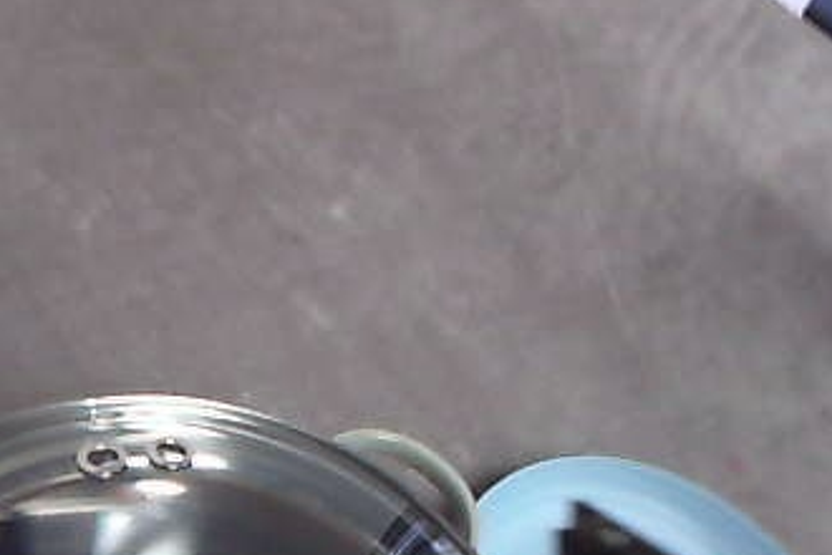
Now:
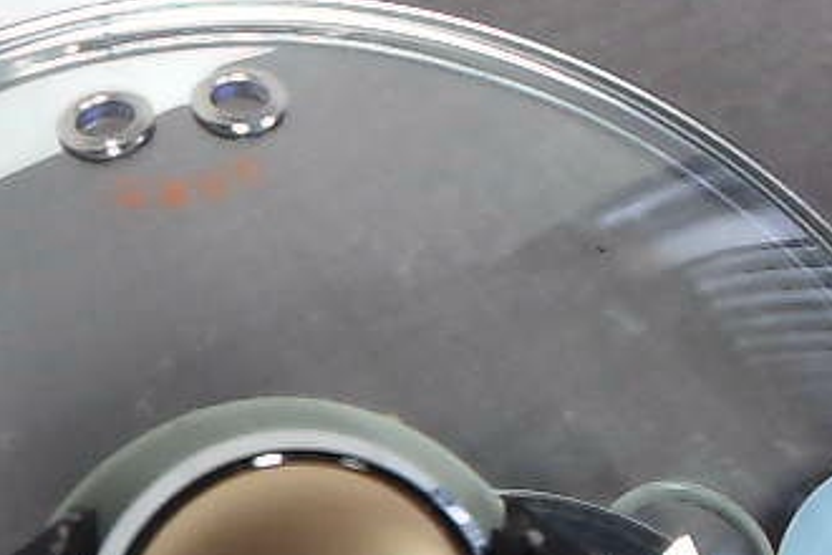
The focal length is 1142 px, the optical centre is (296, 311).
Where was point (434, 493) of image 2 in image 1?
moved
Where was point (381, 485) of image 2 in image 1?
moved
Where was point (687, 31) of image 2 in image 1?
[387, 67]
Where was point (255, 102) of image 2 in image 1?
moved
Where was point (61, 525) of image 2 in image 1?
on the gripper
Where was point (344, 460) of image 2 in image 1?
moved
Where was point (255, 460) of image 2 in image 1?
moved
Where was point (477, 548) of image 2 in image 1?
on the gripper
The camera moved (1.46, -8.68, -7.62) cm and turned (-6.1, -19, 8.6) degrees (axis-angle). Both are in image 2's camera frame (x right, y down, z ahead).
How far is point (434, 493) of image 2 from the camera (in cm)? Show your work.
Same point in image 1: it moved, so can't triangulate
Depth by eye ≈ 11.3 cm
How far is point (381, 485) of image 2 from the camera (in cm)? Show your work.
Same point in image 1: it moved, so can't triangulate
Depth by eye ≈ 11.1 cm
